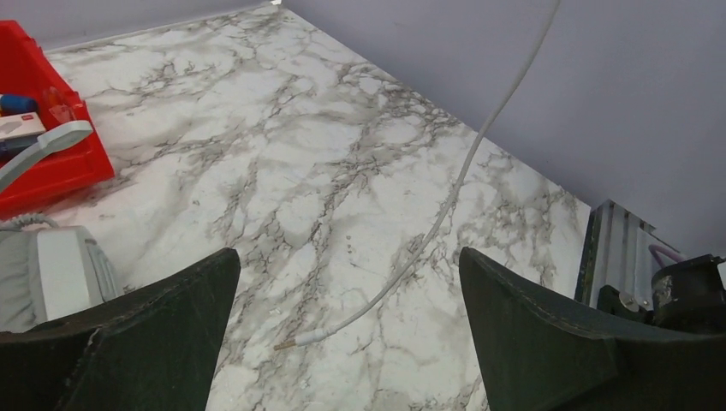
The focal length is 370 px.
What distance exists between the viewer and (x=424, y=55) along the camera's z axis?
0.676 metres

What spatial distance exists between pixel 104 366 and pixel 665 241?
0.807 meters

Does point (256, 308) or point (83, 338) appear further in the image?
point (256, 308)

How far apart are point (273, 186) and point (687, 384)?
41.9 centimetres

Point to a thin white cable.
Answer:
(449,208)

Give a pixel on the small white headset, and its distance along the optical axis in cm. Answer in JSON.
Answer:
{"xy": [56, 269], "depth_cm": 21.4}

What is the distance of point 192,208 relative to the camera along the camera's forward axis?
382mm

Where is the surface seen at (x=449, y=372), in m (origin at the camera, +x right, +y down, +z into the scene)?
(0.081, 0.159, 0.360)

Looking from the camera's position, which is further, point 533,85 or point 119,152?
point 533,85

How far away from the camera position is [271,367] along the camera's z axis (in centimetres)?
31.1

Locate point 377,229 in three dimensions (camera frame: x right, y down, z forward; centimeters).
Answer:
(1.3, 2.4, 44.5)

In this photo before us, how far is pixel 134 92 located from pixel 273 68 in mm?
209

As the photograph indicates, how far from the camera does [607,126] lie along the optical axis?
589 millimetres

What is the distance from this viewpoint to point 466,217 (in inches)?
20.22

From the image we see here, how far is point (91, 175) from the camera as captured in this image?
33.3 cm

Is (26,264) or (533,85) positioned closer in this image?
(26,264)

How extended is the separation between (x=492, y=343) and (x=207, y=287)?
0.295ft

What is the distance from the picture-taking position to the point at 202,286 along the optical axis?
0.371ft

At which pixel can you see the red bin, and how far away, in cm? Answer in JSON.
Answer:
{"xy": [60, 171], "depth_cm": 31.7}

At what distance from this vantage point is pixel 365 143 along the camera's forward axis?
54.5cm
